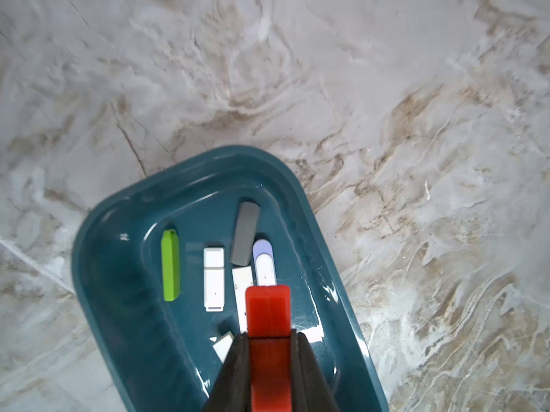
closer to camera (the storage box seen at column 115, row 213 vs the red usb flash drive seen at column 268, row 306): the red usb flash drive
pixel column 371, row 248 depth (from camera): 223mm
pixel column 433, row 175 depth: 226mm
distance from camera to pixel column 45, row 311: 209mm
